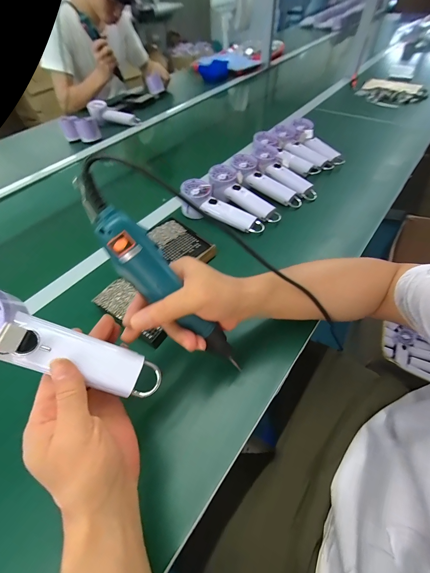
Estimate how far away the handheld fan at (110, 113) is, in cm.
92.0
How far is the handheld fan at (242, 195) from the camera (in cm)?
56.2
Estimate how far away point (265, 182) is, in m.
0.571
